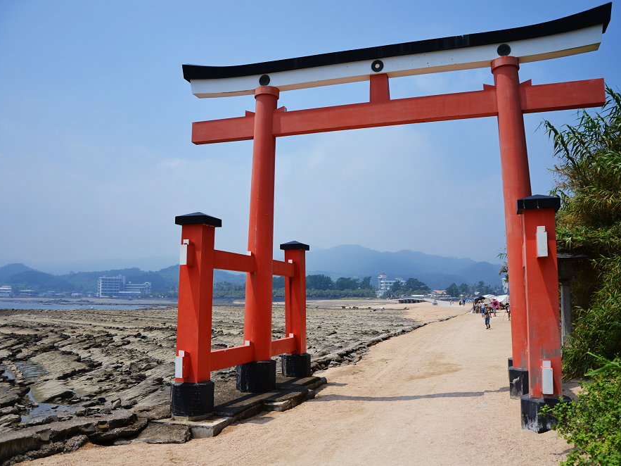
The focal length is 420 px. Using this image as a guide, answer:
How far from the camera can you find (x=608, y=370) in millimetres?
5063

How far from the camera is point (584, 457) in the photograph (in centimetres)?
411

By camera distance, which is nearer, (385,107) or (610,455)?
(610,455)

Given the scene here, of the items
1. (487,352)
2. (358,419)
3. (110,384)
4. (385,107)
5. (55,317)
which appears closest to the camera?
(358,419)

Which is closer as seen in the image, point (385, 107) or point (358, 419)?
point (358, 419)

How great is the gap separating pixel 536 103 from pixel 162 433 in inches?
305

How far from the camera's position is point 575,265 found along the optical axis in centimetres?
833

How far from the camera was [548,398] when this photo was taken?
5.19 meters

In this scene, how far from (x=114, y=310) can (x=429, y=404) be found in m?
56.6

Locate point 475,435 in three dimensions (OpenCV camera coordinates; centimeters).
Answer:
(202, 248, 512)

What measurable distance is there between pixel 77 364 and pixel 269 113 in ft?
36.1

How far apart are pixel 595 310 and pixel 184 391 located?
6907 millimetres

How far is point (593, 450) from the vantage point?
335 centimetres

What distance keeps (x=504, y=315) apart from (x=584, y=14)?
104 ft

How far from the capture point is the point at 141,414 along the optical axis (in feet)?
20.6

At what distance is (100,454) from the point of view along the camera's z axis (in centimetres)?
504

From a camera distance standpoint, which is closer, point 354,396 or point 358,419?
point 358,419

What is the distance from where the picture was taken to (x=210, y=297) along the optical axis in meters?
6.51

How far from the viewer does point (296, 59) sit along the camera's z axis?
8330 millimetres

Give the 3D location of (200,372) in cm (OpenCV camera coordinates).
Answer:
(-161, 205, 626)

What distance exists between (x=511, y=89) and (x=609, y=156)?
2.01m

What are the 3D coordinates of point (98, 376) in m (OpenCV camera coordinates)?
(-5.92, 4.03, 11.98)

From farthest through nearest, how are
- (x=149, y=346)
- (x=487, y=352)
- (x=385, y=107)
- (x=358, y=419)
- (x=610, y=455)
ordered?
(x=149, y=346) → (x=487, y=352) → (x=385, y=107) → (x=358, y=419) → (x=610, y=455)
